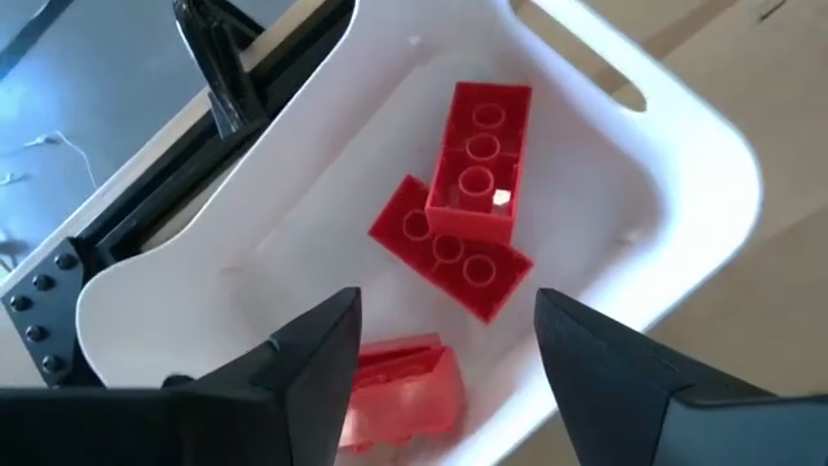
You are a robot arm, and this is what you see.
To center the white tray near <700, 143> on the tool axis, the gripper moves 67 mm right and 41 mm up.
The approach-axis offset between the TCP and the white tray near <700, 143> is 18 mm.
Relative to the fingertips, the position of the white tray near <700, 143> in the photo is higher.
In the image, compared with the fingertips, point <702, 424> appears lower.
